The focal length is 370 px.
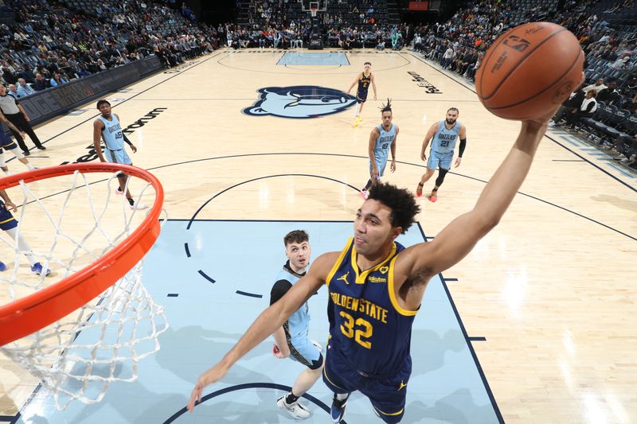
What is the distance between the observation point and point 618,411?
10.3 feet

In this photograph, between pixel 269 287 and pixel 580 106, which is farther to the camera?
pixel 580 106

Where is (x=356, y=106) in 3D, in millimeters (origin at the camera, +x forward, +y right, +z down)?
(10859, 1097, -3072)

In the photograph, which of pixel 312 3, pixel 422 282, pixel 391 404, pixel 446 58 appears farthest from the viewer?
pixel 312 3

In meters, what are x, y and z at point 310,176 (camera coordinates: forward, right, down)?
(7.17, -0.14, -0.67)

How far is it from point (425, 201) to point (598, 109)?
6.54m

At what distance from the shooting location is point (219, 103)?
1212 cm

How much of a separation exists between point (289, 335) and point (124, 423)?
1.56 metres

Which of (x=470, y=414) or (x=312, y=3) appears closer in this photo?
(x=470, y=414)

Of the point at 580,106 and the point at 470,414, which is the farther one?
the point at 580,106

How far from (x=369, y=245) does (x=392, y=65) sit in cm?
1990

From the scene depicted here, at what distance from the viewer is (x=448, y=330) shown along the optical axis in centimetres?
388

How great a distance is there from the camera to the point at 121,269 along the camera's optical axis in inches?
82.1

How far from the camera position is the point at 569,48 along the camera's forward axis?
1.60m

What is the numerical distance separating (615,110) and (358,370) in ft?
33.3

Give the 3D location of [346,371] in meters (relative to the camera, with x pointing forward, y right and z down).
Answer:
(2.27, 0.17, 0.97)

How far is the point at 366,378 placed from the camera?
2.22m

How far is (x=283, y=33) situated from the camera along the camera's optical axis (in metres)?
25.8

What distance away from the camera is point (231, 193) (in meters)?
6.56

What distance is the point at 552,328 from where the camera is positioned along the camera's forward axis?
3943 mm

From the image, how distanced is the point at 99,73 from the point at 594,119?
15.4 metres

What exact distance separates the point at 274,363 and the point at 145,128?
826 cm

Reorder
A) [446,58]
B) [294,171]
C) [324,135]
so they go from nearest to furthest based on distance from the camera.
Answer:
[294,171] < [324,135] < [446,58]
